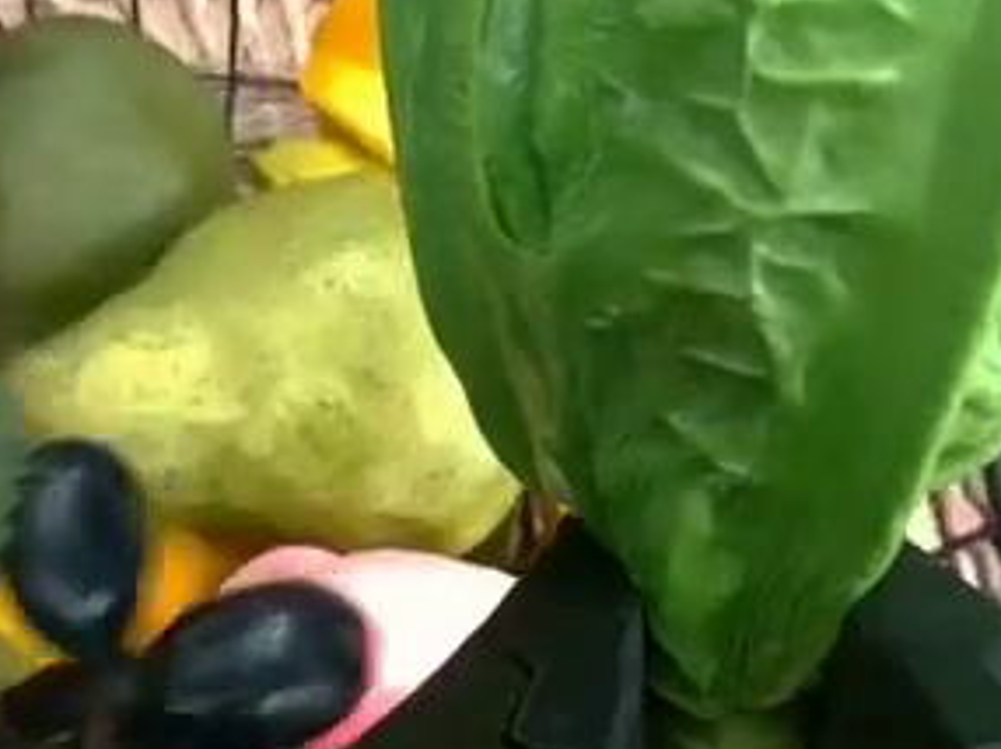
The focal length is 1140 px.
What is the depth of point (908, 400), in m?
0.072
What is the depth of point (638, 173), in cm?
7.1
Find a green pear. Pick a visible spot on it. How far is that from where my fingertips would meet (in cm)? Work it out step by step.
Where the fingertips would meet: pixel (718, 528), depth ≈ 10.9 cm
Green pear: pixel (253, 372), depth ≈ 19.0 cm
Forward = object depth − fingertip depth = 19.0 − 10.9 = 8.1 cm
Right of the fingertips ≈ -7.0 cm
Down from the fingertips ≈ -1.2 cm
Straight-line distance = √(forward² + right² + down²) = √(8.1² + (-7.0)² + (-1.2)²) = 10.8 cm
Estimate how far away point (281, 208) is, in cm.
20.8
